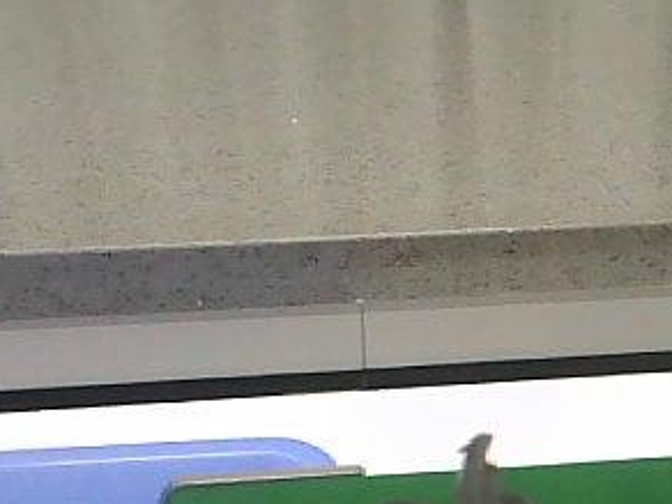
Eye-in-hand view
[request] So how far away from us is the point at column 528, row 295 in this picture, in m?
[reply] 0.607
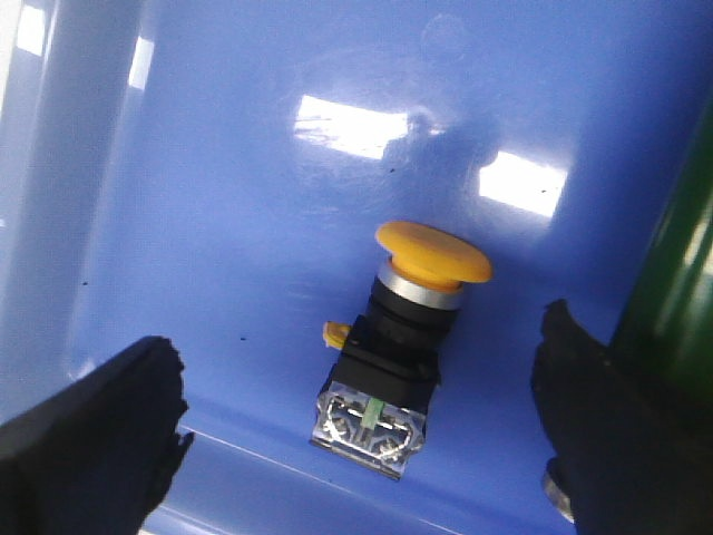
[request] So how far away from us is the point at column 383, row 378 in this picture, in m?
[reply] 0.170
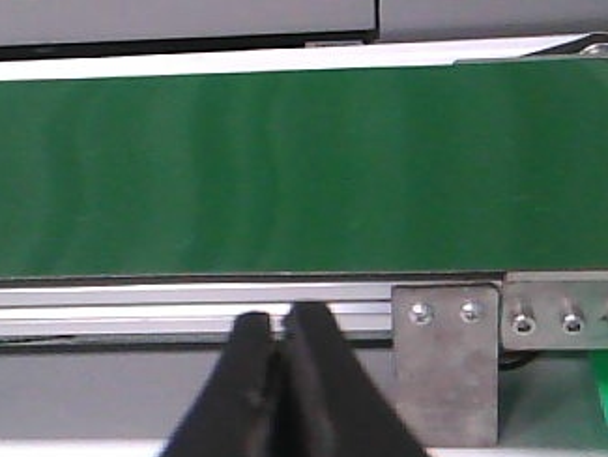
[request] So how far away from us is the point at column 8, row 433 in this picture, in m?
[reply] 0.348
